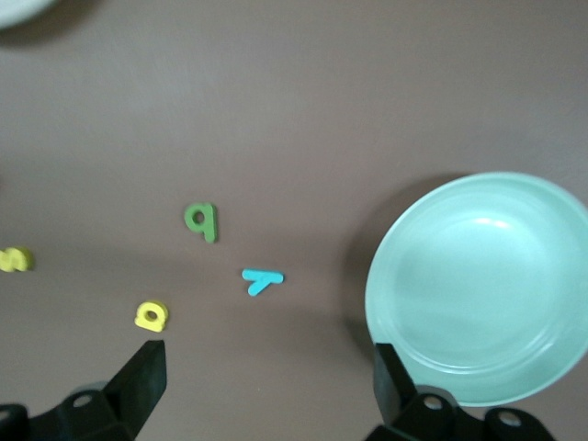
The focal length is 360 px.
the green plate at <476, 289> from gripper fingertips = 22.1 cm
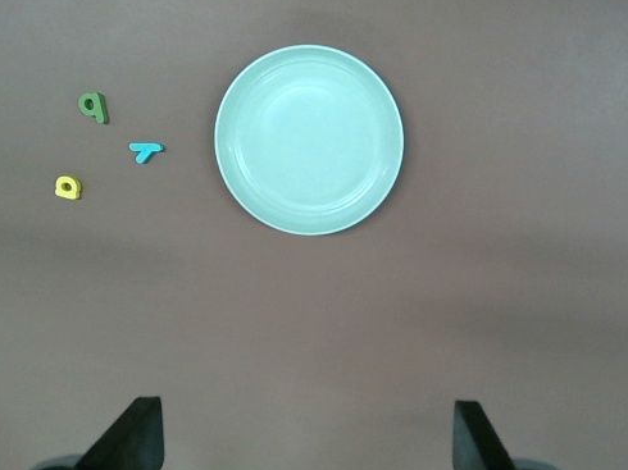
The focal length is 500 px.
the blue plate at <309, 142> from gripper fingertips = 41.0 cm
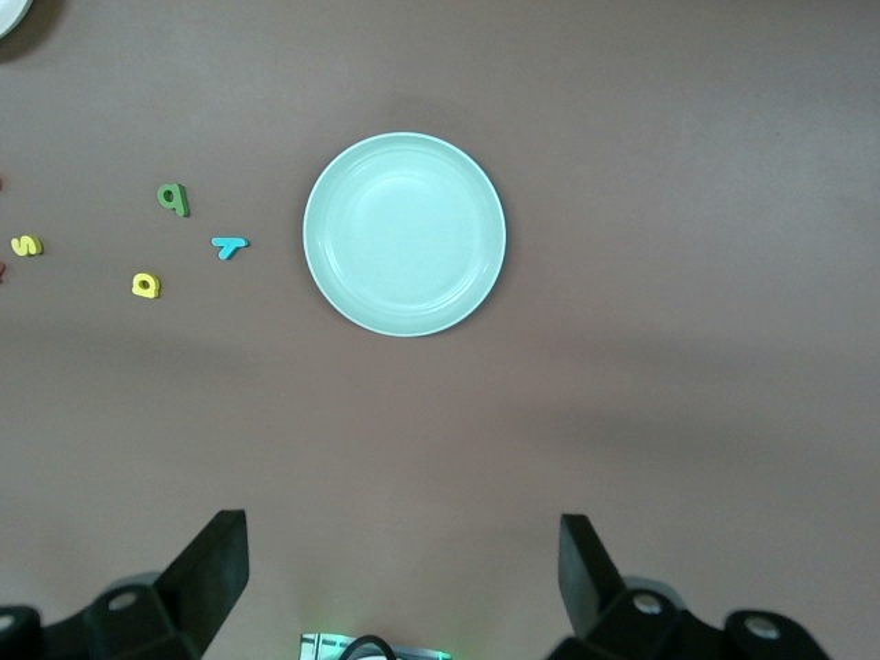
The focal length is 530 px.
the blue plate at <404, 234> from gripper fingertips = 41.0 cm
